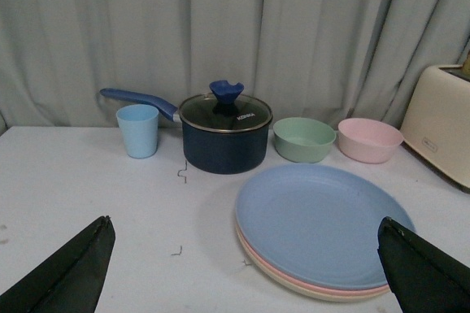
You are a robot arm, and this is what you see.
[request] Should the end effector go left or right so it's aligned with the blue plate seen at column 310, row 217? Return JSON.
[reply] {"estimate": "right"}
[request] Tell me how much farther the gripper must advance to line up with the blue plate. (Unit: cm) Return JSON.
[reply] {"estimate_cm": 27.5}
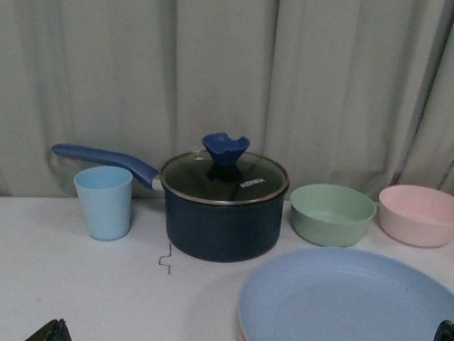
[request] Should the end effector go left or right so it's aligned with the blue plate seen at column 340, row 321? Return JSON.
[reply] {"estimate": "right"}
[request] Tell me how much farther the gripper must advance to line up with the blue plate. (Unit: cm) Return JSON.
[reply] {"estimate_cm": 27.6}
